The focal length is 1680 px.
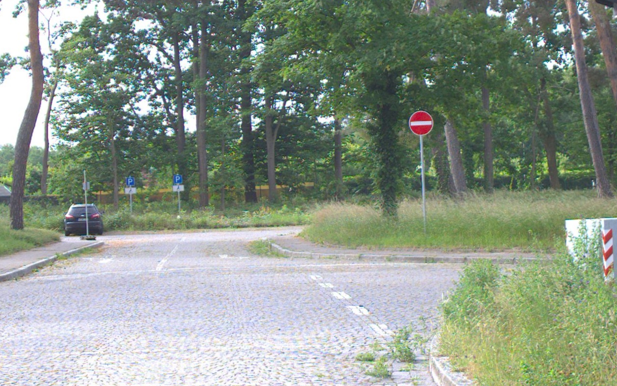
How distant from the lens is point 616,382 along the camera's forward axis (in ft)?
33.5

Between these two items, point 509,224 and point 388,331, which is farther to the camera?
point 509,224

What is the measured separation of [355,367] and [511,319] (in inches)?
77.9

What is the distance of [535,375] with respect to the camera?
36.0 ft

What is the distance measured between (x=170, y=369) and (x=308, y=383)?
5.45 feet

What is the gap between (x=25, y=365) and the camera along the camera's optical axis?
50.3ft

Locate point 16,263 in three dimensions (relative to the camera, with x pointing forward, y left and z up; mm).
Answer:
(40554, 7077, -1694)

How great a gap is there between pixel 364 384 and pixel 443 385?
0.63 metres

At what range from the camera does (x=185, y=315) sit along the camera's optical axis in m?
20.7

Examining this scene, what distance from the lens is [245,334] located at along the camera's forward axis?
18.0 meters

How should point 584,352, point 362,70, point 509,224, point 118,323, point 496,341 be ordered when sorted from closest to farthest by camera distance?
point 584,352 < point 496,341 < point 118,323 < point 509,224 < point 362,70

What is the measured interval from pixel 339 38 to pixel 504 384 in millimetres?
34826

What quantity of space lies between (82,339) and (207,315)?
2.98 m

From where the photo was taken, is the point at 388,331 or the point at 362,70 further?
the point at 362,70

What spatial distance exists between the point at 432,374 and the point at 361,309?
7241mm

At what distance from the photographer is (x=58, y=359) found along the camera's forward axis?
51.7ft

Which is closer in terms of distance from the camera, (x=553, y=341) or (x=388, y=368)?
(x=553, y=341)

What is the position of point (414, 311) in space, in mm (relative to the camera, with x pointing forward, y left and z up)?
(20878, -1318, -1455)

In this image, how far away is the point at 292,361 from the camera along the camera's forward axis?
1502 cm

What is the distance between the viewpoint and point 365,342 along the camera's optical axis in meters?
16.8

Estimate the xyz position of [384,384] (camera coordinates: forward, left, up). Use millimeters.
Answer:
(13515, -609, -1531)

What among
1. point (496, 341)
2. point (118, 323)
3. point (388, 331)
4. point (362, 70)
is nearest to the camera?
point (496, 341)

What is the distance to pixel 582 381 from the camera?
35.0 feet
